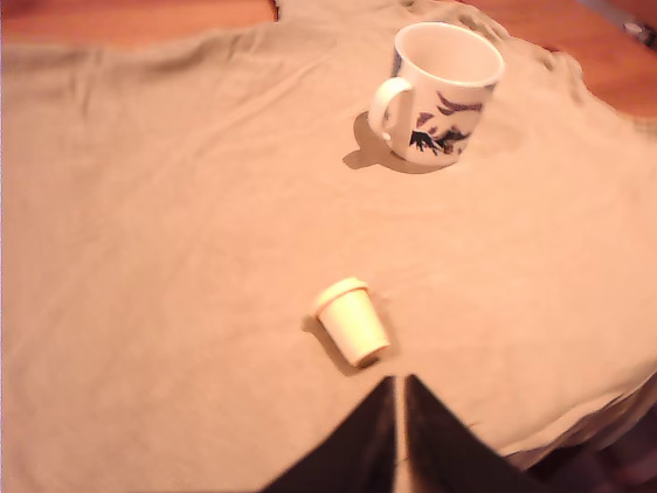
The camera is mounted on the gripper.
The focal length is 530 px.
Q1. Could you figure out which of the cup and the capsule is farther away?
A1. cup

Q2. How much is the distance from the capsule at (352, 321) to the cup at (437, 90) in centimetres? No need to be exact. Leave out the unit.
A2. 18

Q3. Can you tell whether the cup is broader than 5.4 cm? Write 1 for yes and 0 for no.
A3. 1

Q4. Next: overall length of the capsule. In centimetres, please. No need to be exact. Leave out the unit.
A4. 5

